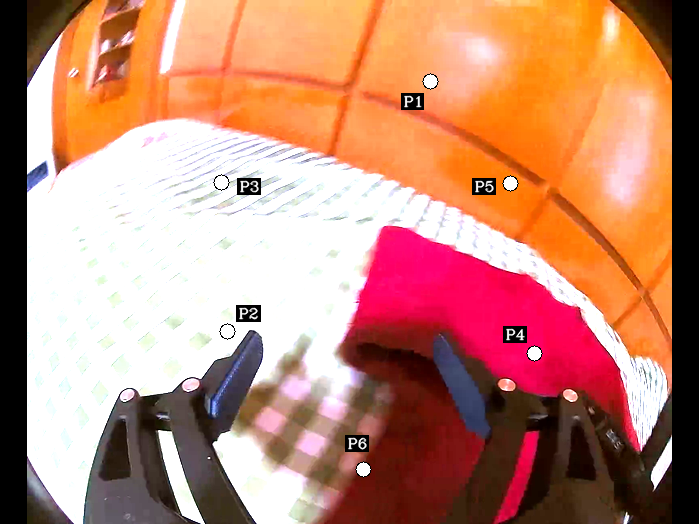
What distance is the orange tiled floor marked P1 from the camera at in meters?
0.295 metres or so.

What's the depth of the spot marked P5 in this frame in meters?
Somewhere near 0.341 metres.

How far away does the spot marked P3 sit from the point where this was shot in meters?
0.298 metres.

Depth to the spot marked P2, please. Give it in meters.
The spot marked P2 sits about 0.165 metres away.

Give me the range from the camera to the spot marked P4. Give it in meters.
Roughly 0.193 metres from the viewpoint.

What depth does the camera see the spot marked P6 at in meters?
Maybe 0.117 metres.

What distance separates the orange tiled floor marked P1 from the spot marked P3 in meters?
Best guess: 0.357 metres.

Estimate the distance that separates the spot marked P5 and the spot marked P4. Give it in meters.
They're about 0.288 metres apart.

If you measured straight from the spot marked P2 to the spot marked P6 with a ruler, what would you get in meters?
Around 0.136 metres, point to point.

